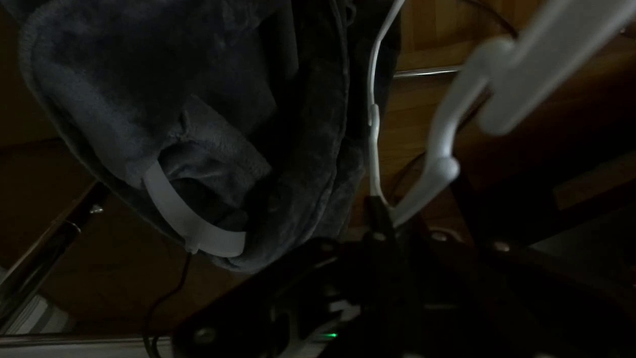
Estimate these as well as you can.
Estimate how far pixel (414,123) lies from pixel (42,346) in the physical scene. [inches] 39.3in or so.
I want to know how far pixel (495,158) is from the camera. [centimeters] It's about 112.7cm away.
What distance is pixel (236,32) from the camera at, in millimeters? 367mm from the camera.
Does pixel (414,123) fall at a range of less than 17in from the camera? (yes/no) No
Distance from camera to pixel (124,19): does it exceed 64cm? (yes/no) No
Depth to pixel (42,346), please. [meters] The camera is 0.228m from pixel (42,346).
